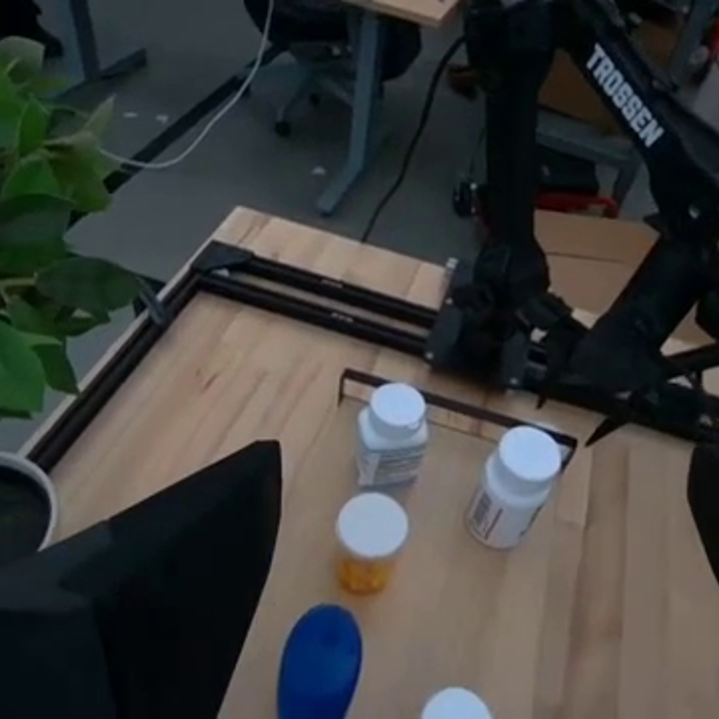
The vertical direction in the picture that takes the blue bottle seen at <322, 660> to the small orange bottle seen at <370, 518> is up.
Compared with the small orange bottle seen at <370, 518>, the jaws are further to the right in the image.
The sideways direction that takes the gripper away from the blue bottle seen at <322, 660> is right.
